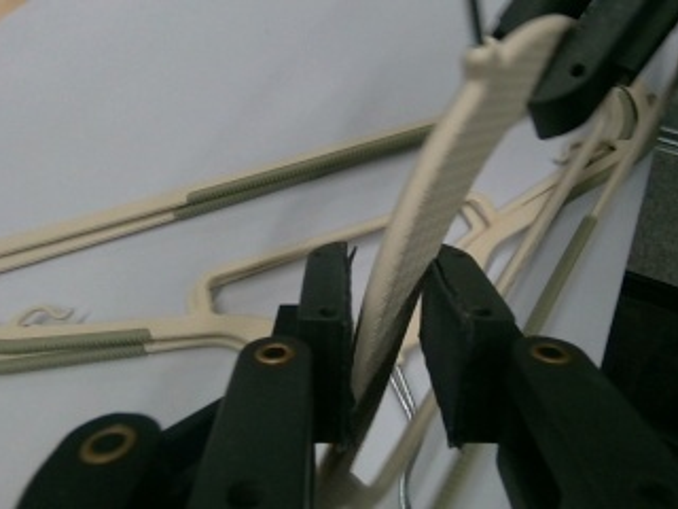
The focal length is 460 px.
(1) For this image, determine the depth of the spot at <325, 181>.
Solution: 26.6 cm
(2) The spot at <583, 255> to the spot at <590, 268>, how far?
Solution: 0.8 cm
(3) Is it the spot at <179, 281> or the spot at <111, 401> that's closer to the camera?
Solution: the spot at <111, 401>
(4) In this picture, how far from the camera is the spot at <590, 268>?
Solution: 22.6 cm
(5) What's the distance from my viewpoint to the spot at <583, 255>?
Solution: 23.0 cm
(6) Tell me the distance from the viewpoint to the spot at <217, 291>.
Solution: 23.2 cm
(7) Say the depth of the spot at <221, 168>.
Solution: 27.6 cm
